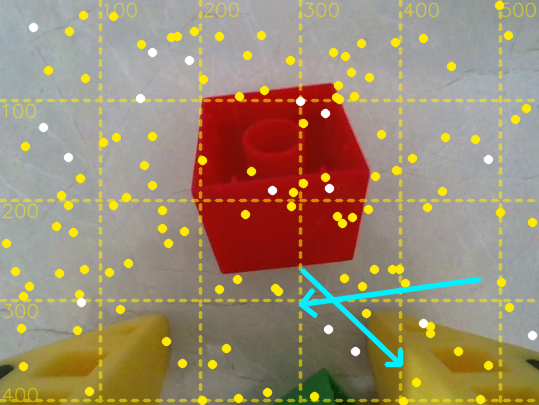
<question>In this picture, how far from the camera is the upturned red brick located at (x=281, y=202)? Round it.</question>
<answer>The upturned red brick located at (x=281, y=202) sits about 6 centimeters away.</answer>
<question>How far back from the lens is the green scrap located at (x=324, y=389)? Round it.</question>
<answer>That's 9 centimeters.</answer>
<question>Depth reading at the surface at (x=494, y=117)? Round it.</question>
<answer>8 centimeters or so.</answer>
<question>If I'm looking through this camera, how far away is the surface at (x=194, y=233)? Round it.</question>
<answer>9 centimeters, roughly.</answer>
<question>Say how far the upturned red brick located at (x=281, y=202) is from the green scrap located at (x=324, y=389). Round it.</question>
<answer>Best guess: 6 centimeters.</answer>
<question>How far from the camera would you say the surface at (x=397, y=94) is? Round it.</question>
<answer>Its depth is about 8 centimeters.</answer>
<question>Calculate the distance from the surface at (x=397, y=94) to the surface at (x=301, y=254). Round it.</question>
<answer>About 5 centimeters apart.</answer>
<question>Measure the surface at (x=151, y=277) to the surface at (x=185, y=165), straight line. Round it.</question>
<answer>They're about 3 centimeters apart.</answer>
